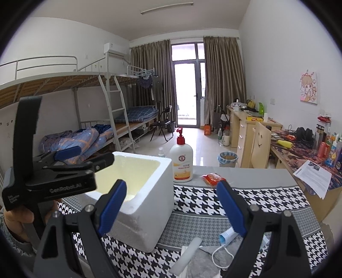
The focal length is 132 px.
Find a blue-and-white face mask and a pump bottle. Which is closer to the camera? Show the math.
Blue-and-white face mask: pixel (227, 235), depth ≈ 20.4 cm
Pump bottle: pixel (182, 162), depth ≈ 42.9 cm
Comparison: 20.4 < 42.9
Closer: blue-and-white face mask
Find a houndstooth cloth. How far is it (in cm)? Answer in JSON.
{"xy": [192, 201], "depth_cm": 37.4}
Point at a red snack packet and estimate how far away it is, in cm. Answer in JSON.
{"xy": [213, 179], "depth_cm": 43.1}
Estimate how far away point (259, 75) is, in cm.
182.4
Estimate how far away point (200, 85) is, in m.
3.38
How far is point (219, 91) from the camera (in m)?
3.11
